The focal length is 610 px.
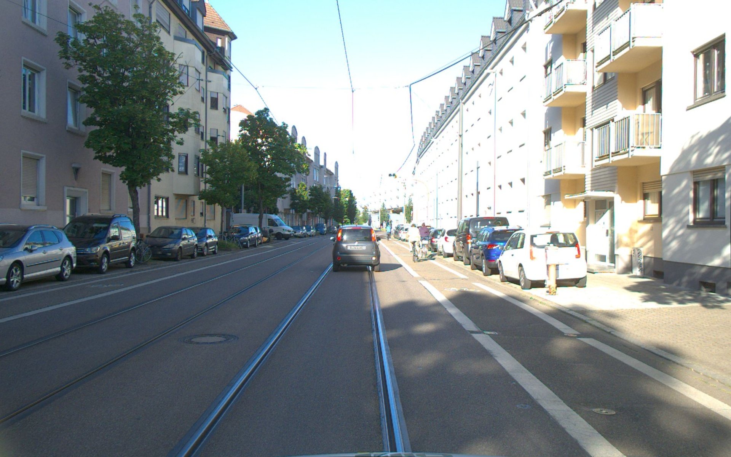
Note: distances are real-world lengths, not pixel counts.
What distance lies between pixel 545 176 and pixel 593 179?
11.1 feet

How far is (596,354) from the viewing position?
25.0 feet

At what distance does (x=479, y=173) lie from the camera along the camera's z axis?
41.4m

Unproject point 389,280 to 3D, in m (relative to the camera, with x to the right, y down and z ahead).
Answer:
(0.50, 1.47, 16.99)

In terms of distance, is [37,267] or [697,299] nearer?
[697,299]

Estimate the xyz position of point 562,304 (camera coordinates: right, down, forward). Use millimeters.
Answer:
(3836, 1531, 12352)

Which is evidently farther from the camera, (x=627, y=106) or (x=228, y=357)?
(x=627, y=106)

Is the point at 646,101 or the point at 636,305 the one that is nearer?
the point at 636,305

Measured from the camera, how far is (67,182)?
2504 cm

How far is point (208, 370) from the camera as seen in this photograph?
21.2ft

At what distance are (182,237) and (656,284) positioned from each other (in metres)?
20.5

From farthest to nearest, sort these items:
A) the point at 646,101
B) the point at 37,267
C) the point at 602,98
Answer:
the point at 602,98
the point at 646,101
the point at 37,267

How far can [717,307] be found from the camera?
1128 cm

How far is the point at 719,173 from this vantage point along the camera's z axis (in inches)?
548

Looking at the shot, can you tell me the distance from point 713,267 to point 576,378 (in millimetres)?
9571

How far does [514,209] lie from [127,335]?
2559cm

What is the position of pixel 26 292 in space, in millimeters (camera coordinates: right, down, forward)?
(-8266, 1537, 14704)

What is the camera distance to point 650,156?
17202 millimetres

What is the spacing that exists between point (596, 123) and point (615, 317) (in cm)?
1204

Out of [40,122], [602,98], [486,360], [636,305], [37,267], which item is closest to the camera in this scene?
[486,360]

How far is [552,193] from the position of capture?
2581 centimetres

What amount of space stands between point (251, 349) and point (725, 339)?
641 centimetres

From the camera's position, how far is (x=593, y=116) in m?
21.1
